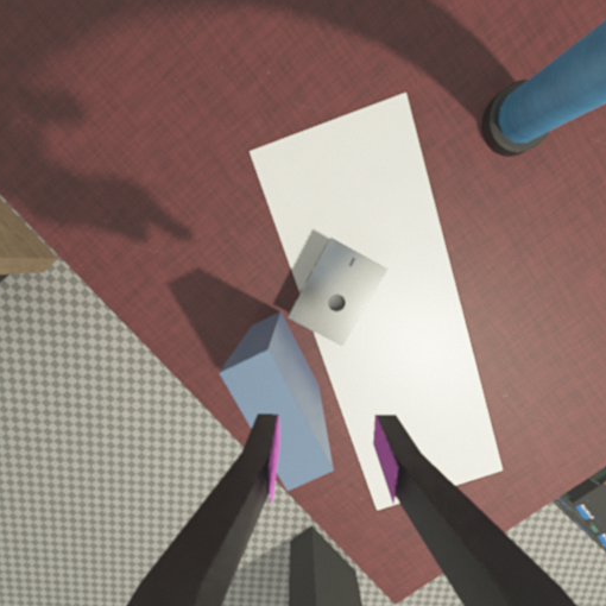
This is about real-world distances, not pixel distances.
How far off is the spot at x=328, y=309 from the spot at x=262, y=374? 6.8 inches.
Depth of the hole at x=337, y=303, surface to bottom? 1.5 inches.
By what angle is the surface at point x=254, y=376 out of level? 0°.
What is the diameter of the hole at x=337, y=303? 1.0 inches.
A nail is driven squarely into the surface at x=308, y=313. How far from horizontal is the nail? 90°.
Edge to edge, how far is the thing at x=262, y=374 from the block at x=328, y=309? 0.4 inches.
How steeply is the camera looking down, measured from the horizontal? 82°.
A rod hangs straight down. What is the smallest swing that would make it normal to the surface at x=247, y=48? 0°.
